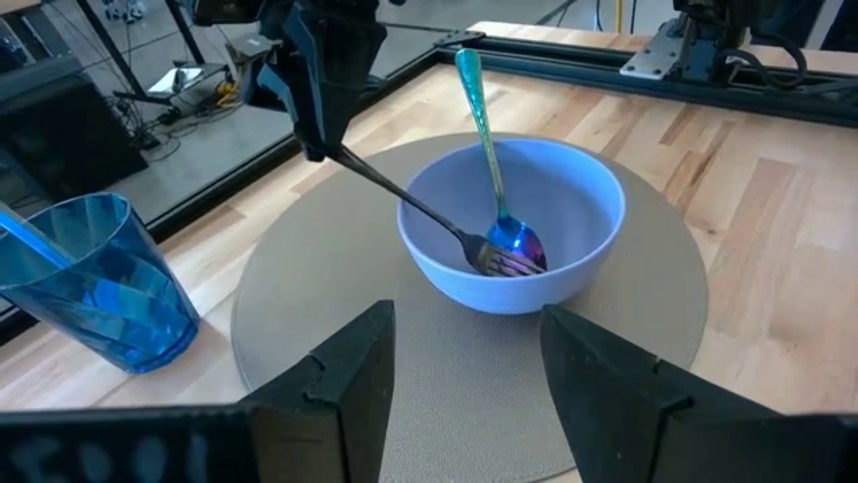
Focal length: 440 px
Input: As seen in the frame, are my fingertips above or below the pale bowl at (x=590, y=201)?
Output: below
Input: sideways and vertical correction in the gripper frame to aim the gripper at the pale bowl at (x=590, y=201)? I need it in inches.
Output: right: 4.0 in / down: 0.8 in
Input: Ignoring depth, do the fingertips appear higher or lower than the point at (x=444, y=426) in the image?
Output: higher
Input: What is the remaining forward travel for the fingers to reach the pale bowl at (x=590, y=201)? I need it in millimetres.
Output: ~202 mm
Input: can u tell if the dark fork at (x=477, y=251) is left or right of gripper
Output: right
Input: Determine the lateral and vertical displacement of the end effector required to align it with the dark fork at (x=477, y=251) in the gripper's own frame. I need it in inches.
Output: right: 0.8 in / down: 2.2 in
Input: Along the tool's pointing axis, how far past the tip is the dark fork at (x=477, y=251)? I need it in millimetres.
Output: ~193 mm
